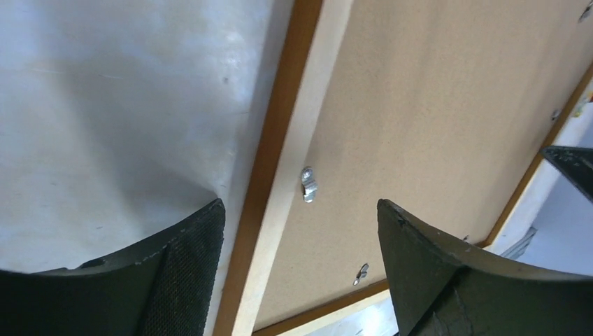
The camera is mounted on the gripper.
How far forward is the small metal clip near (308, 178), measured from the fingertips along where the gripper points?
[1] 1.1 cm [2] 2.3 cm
[2] 2.3 cm
